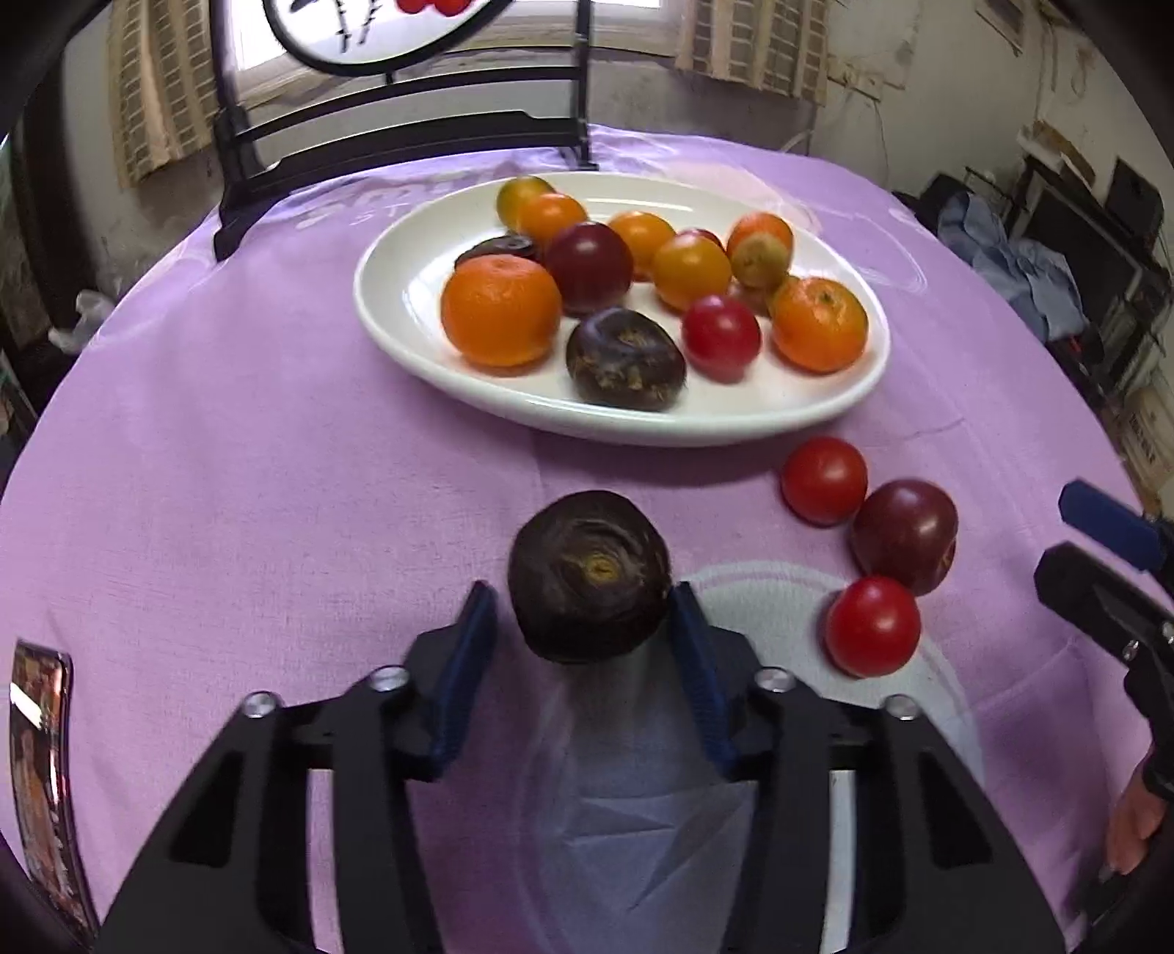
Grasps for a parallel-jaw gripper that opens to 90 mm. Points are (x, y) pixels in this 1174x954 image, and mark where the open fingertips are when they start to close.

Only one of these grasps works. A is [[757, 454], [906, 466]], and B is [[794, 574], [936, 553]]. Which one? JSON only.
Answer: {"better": "B", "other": "blocked"}

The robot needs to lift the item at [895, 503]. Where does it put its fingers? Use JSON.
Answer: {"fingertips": [[784, 597], [946, 589]]}

